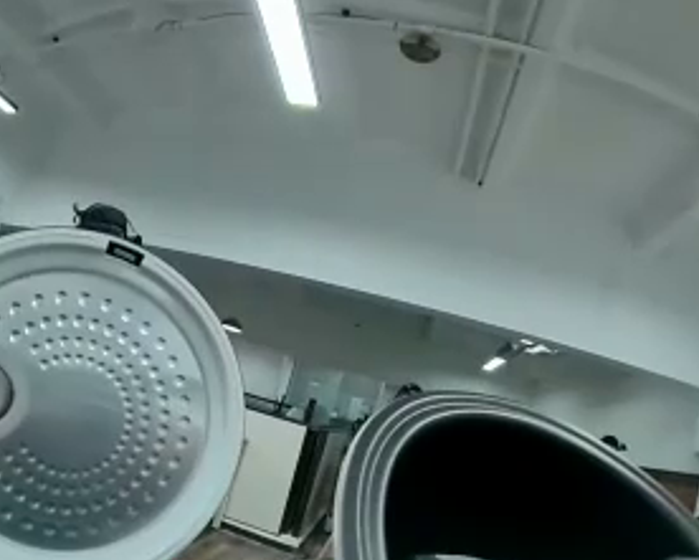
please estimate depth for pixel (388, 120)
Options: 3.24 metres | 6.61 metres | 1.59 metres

3.24 metres

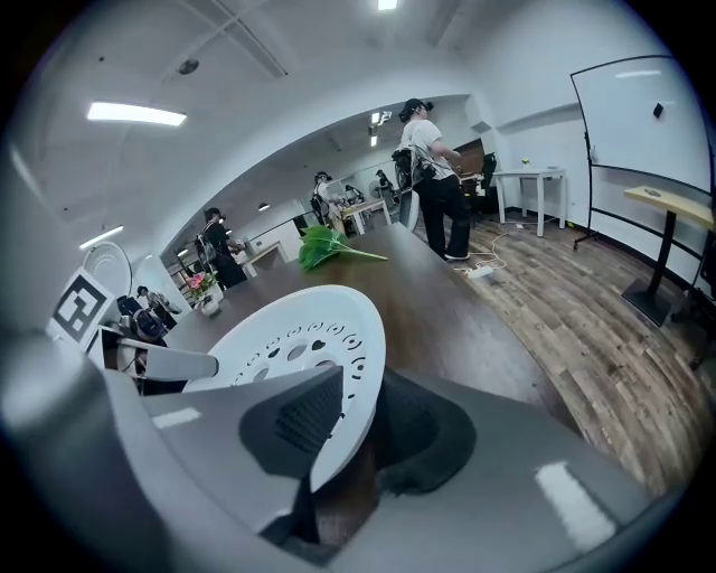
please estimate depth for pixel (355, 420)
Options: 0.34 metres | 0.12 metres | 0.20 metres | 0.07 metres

0.07 metres

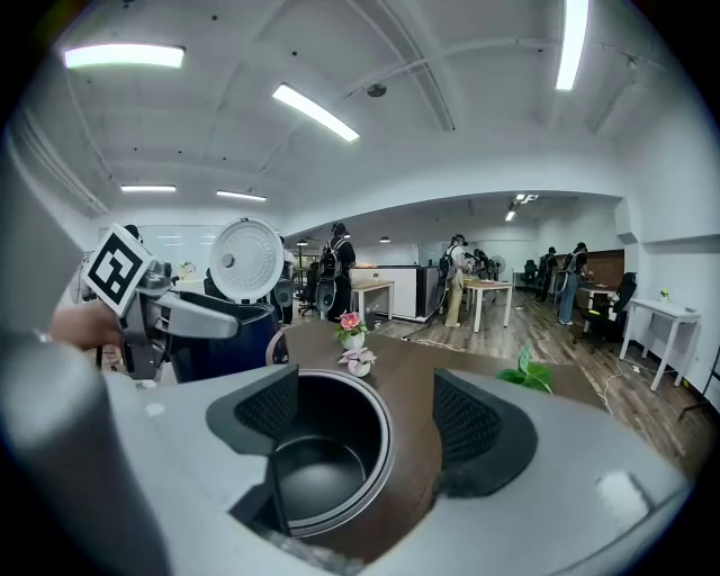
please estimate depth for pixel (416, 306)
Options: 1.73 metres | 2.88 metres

2.88 metres

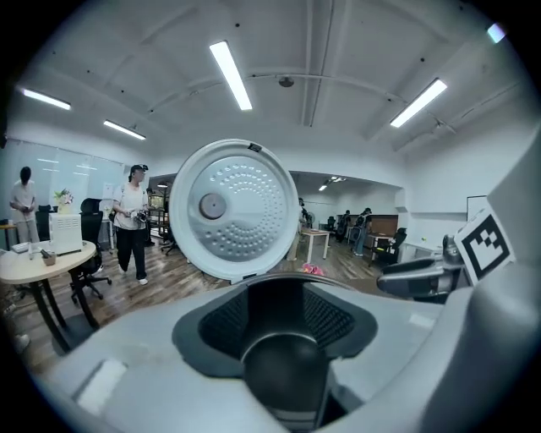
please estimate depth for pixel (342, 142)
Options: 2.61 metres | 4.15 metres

2.61 metres

